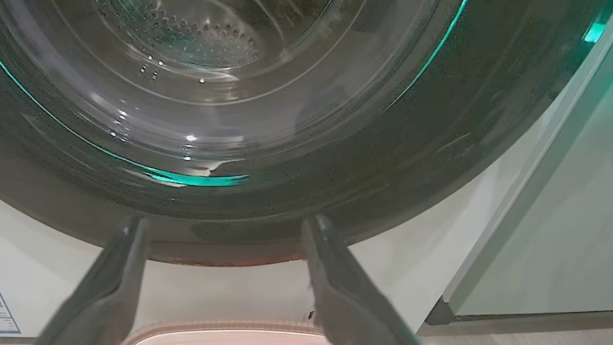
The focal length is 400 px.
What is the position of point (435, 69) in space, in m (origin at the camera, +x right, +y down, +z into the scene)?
(0.088, -0.072, 0.299)

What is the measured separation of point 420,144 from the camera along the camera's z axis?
0.323 metres

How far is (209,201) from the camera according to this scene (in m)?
0.328

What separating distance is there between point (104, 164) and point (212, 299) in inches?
9.13

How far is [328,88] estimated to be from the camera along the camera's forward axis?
33.9cm

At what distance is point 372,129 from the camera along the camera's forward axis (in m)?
0.322

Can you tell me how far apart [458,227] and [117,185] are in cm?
34.7

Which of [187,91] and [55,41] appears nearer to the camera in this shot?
[55,41]

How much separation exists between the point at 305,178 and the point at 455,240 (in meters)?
0.216

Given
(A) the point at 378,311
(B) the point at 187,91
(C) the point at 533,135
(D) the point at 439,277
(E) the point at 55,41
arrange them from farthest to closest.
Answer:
(D) the point at 439,277
(C) the point at 533,135
(B) the point at 187,91
(E) the point at 55,41
(A) the point at 378,311

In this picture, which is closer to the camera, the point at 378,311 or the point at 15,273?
the point at 378,311

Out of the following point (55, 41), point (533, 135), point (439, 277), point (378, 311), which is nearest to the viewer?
point (378, 311)

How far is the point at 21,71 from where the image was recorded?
10.39 inches

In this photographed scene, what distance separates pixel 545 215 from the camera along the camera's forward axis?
18.52 inches

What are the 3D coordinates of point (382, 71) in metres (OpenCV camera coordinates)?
(0.055, -0.077, 0.316)

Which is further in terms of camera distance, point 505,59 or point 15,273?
point 15,273

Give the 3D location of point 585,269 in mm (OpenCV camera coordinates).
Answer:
(348, 123, 556)

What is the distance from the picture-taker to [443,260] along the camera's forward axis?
1.581 ft

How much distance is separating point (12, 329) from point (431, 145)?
0.534 meters

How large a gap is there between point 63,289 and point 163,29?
0.317 meters

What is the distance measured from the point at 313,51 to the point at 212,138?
11.4 cm

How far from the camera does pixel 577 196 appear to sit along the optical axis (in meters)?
0.462

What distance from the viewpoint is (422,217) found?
17.01 inches
